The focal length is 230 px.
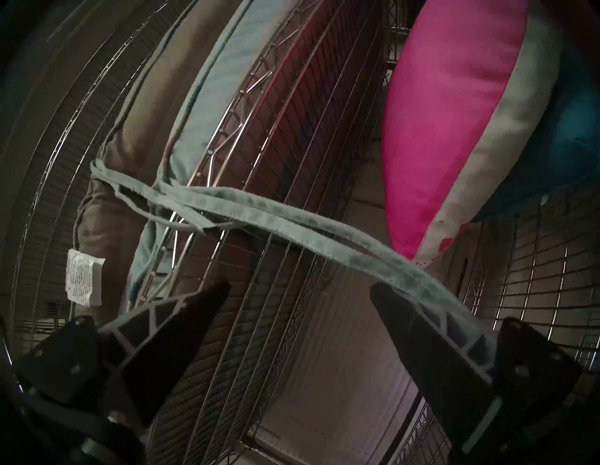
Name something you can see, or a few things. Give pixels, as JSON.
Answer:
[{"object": "grey-green tie strap", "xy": [292, 220]}]

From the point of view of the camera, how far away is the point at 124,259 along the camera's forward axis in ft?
0.804

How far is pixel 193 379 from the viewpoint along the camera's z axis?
0.793 feet

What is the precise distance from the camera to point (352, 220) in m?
0.708

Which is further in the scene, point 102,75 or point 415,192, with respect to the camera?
point 102,75

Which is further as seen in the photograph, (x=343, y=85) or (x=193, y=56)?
(x=343, y=85)

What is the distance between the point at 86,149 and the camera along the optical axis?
13.94 inches

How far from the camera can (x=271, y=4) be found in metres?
0.220

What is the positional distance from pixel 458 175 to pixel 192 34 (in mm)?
374

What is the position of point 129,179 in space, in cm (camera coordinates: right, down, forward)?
(-15.2, -4.6, 18.7)

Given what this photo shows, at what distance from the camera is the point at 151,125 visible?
0.839ft

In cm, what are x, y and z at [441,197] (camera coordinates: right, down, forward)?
(15.2, -3.6, 23.2)

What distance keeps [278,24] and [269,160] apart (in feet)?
0.471

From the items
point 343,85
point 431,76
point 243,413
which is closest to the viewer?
point 431,76

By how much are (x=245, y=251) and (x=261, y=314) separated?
14.1cm

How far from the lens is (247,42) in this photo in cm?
21.7

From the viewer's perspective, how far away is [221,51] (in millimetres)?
232

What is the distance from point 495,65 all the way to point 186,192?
0.249m
